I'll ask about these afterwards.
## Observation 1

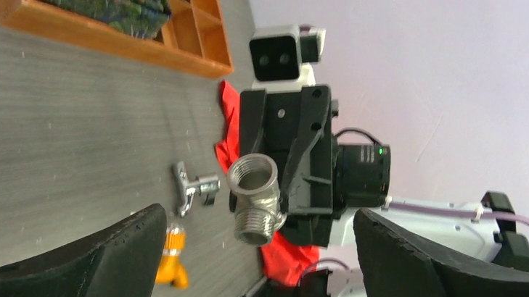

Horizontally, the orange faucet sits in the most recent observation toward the left.
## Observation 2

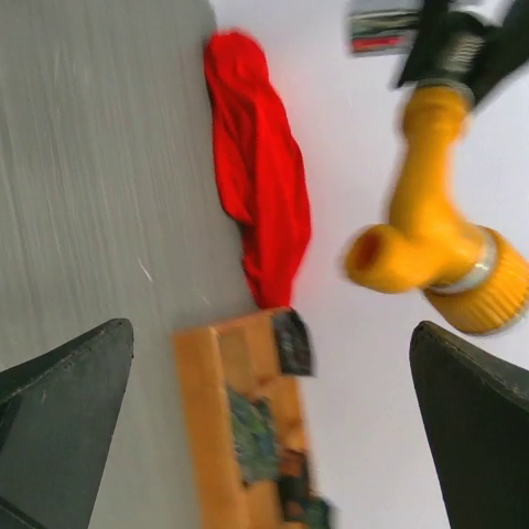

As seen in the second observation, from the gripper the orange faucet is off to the right.
